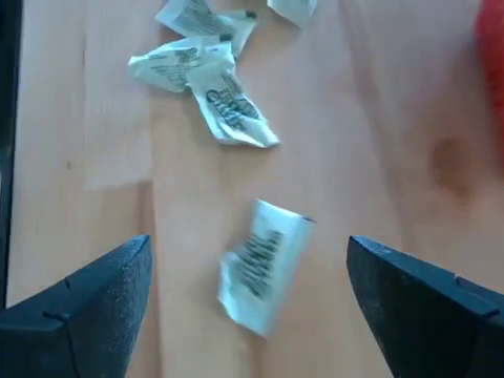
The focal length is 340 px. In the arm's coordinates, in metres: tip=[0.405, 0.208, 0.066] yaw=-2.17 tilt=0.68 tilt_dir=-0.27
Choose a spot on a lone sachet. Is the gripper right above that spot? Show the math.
Lone sachet: pixel (264, 266)
Spot straight below the gripper: (273, 261)
Gap right in the image ~ -0.005 m
Gap up in the image ~ -0.002 m
Image right, in the arm's axes = (cos(yaw), sin(yaw)) = (cos(-2.17), sin(-2.17)) = (-0.564, -0.826)
Image up, in the arm's axes = (-sin(yaw), cos(yaw)) = (0.826, -0.564)
Move = gap right * image right + gap up * image up = -0.005 * (-0.564, -0.826) + (-0.002) * (0.826, -0.564) = (0.001, 0.005) m
Target = tip + move = (0.405, 0.208) + (0.001, 0.005) = (0.406, 0.213) m
Distance to move = sqrt(0.001**2 + 0.005**2) = 0.005 m
Lined up (within 0.02 m)? 0.005 < 0.02, so yes
